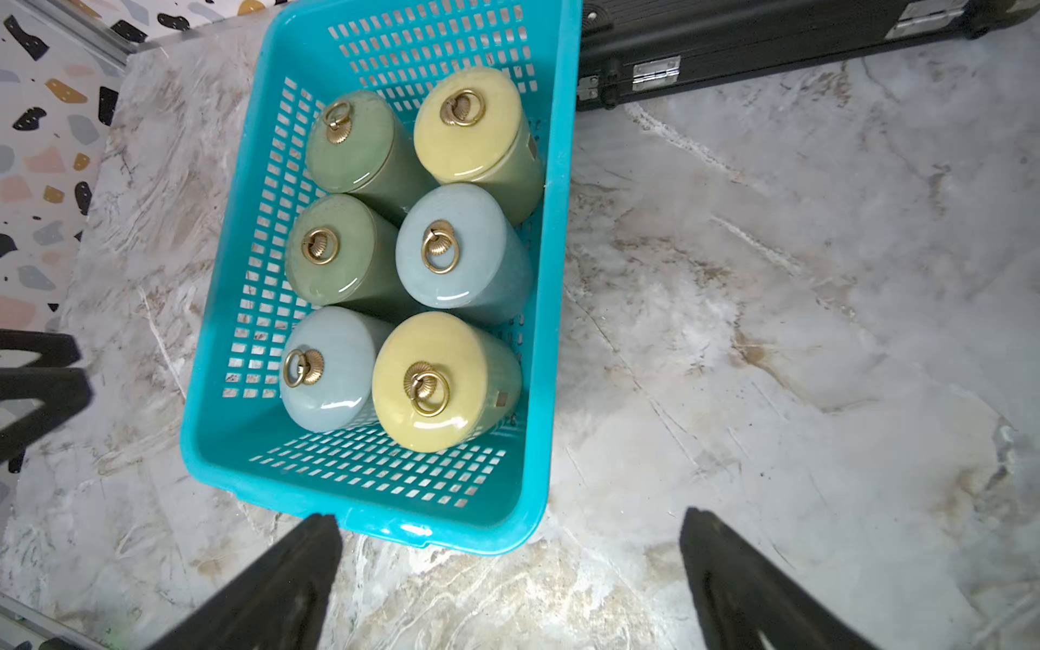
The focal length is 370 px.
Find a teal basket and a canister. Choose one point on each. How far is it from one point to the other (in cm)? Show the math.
Teal basket: pixel (463, 497), depth ~ 21.4 cm
Canister: pixel (446, 375), depth ~ 20.9 cm
Difference in the image plane ~ 6.8 cm
Depth difference = 21.4 - 20.9 = 0.5 cm
Total distance = sqrt(difference in the image plane**2 + depth difference**2) = sqrt(6.8**2 + 0.5**2) = 6.8 cm
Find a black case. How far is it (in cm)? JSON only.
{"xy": [655, 46], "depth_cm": 25.7}
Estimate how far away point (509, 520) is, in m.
0.18
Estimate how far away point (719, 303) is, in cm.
26.6
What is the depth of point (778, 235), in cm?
26.1
